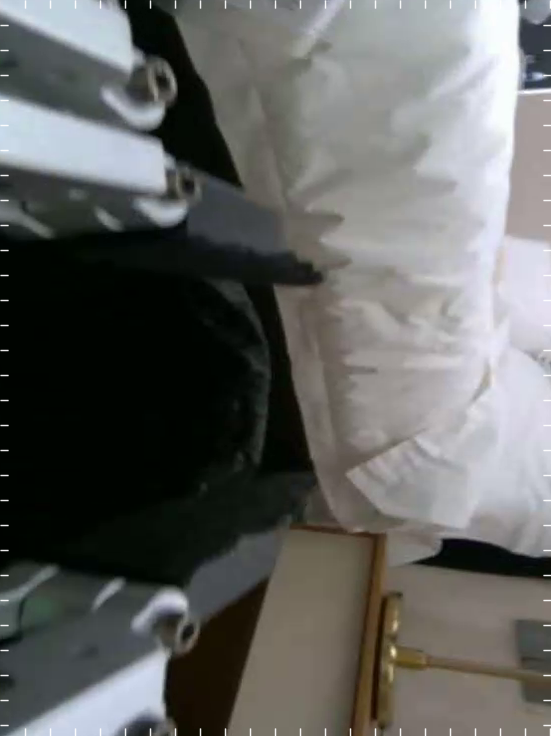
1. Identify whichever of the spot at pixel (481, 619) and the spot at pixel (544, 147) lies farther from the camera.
the spot at pixel (544, 147)
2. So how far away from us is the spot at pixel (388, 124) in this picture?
472 mm
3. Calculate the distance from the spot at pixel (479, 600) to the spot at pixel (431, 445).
657 mm
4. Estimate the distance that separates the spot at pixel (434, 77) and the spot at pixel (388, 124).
52 mm
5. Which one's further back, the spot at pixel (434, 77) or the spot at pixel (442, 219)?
the spot at pixel (442, 219)
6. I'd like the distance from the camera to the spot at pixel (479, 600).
1272 mm
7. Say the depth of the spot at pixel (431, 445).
850 mm
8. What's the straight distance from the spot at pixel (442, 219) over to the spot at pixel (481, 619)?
1086 mm
